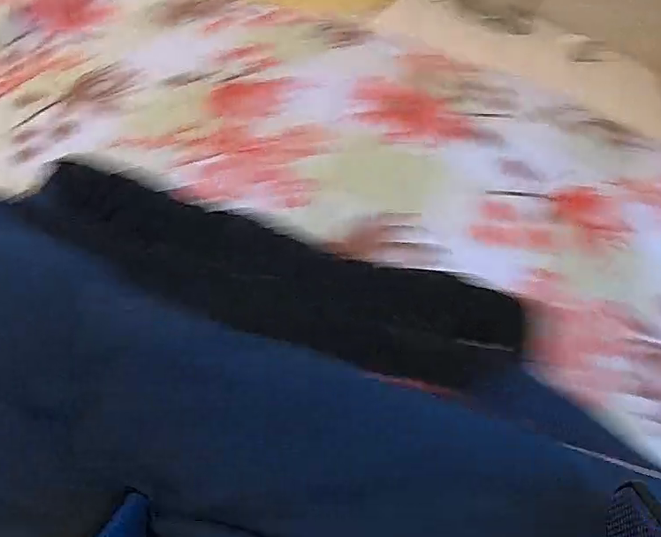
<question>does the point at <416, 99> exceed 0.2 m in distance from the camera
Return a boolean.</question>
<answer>true</answer>
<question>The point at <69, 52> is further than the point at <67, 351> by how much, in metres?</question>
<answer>about 0.223 m</answer>
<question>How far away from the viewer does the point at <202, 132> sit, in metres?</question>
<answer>about 0.284 m</answer>
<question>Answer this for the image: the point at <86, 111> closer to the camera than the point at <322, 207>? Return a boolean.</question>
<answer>false</answer>
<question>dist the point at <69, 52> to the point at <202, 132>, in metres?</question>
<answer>about 0.166 m</answer>
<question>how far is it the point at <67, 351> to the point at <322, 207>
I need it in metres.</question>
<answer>about 0.149 m</answer>
